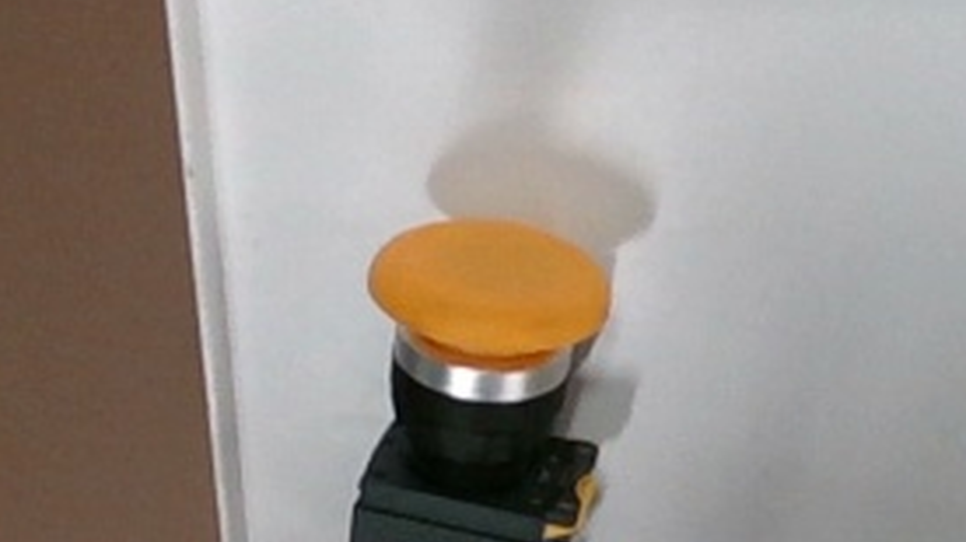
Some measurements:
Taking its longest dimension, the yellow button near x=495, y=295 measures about 3.9 cm.
